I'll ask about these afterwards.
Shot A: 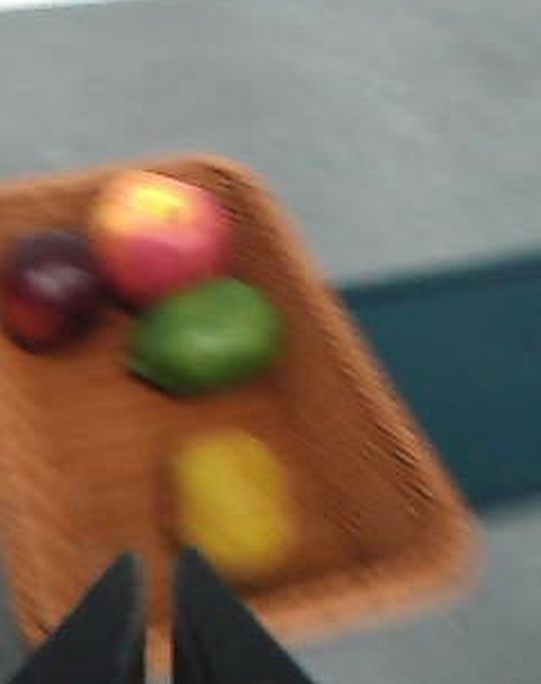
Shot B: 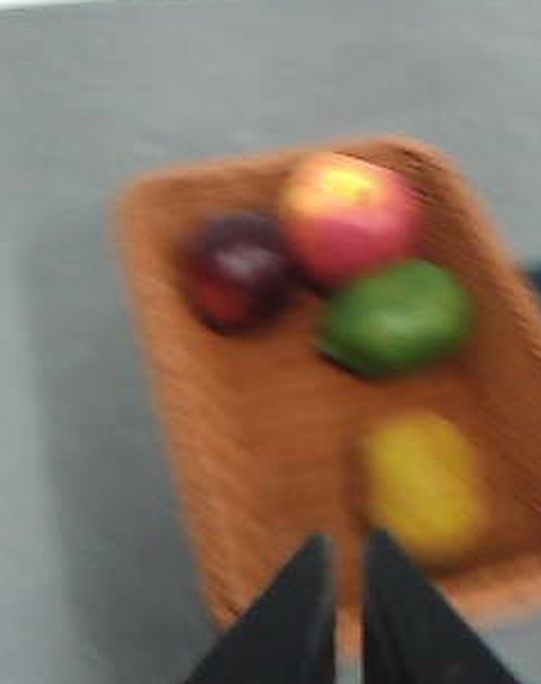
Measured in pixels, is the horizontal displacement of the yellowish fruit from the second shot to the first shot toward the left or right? Left.
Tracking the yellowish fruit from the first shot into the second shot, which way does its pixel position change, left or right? Right.
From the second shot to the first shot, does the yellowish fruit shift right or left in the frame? Left.
